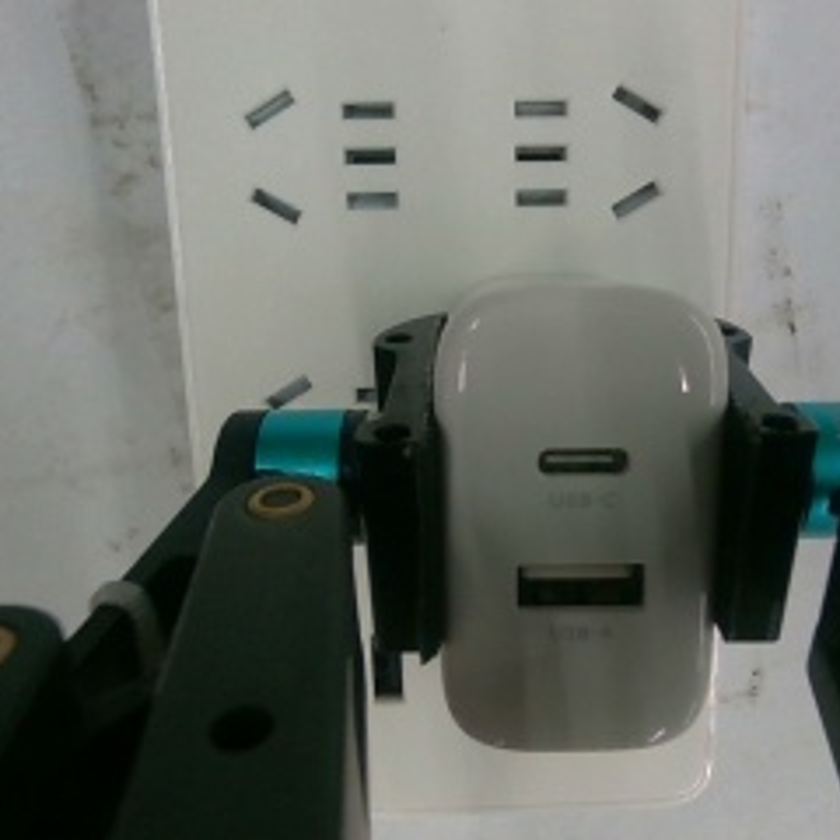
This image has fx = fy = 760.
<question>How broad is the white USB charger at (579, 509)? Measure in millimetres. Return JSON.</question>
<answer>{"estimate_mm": 32}</answer>
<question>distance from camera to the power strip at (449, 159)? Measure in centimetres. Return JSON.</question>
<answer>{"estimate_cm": 11.1}</answer>
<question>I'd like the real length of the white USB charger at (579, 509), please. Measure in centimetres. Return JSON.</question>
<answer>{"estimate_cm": 5.9}</answer>
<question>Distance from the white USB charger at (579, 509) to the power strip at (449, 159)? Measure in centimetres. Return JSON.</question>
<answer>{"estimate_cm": 5.5}</answer>
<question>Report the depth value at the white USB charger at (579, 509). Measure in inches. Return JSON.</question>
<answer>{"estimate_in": 3.6}</answer>
